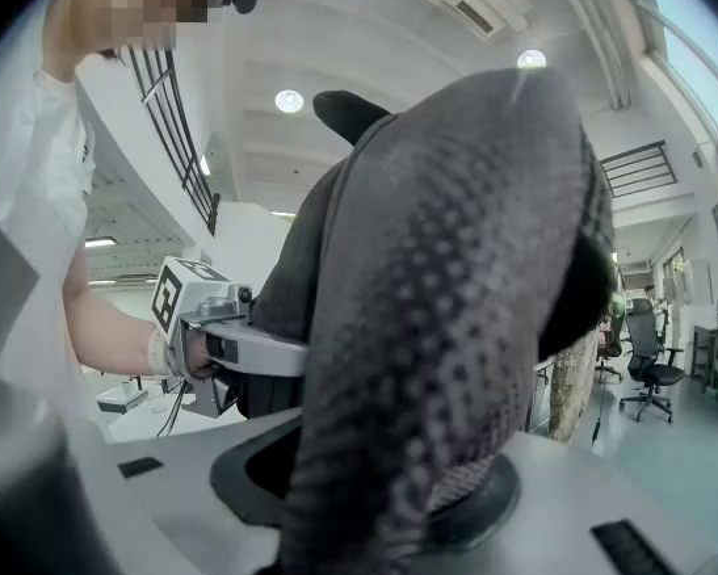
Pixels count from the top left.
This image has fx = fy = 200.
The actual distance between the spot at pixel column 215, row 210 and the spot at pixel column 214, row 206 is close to 0.3 feet.
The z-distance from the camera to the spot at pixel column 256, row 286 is 12.0 feet.
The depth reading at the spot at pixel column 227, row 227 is 11.6 feet.
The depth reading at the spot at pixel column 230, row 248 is 11.5 feet.
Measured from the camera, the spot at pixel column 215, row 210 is 11.2 feet away.
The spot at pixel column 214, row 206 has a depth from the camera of 11.1 feet.
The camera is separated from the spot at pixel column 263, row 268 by 12.3 feet.
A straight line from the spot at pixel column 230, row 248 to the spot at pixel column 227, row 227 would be 1.4 feet long.
